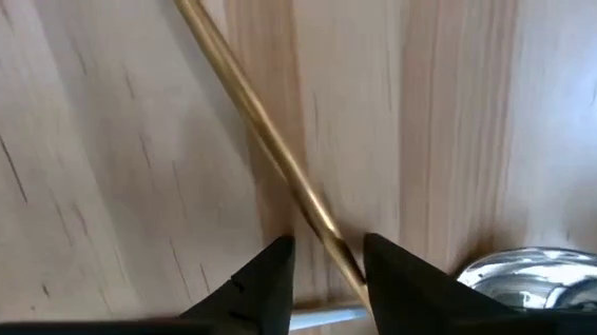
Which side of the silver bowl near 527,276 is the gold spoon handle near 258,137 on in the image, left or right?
Left.
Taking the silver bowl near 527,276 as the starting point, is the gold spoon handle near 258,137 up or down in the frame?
Up.
